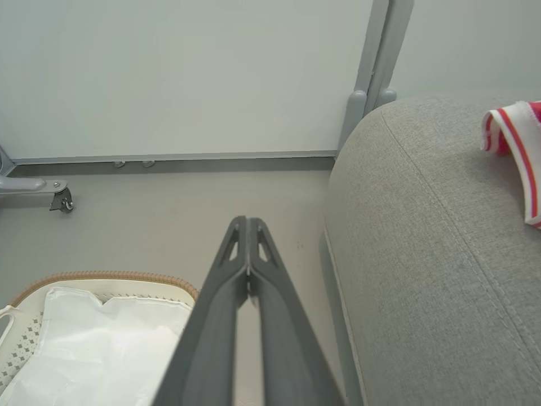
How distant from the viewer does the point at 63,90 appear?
583 mm

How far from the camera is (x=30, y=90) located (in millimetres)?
574

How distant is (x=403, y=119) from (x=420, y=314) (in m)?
0.23

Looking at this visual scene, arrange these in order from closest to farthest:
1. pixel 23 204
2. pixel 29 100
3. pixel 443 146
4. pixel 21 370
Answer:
pixel 443 146 < pixel 21 370 < pixel 29 100 < pixel 23 204

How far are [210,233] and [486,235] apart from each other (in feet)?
1.68

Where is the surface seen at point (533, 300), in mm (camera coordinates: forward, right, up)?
(190, 169, -63)

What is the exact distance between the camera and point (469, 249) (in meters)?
0.23

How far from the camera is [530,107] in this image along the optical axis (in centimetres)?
21.1

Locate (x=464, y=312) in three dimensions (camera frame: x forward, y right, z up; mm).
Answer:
(211, 138, -79)

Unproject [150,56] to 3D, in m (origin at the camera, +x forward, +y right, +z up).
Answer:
(0.554, -0.254, 0.312)

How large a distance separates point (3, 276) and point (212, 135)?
1.906ft

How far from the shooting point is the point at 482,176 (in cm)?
26.2

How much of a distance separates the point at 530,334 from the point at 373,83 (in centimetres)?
57.9

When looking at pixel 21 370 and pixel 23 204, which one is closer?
pixel 21 370

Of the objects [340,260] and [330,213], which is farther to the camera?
[330,213]

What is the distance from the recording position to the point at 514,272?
205 mm

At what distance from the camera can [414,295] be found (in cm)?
24.7

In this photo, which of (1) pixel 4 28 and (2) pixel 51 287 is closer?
(2) pixel 51 287

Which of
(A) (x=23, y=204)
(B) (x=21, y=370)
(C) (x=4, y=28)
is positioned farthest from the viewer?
(A) (x=23, y=204)

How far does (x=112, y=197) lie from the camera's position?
0.71 meters

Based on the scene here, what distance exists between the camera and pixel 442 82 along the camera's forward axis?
25.42 inches

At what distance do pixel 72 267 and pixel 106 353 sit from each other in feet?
0.83

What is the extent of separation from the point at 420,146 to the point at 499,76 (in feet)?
1.71
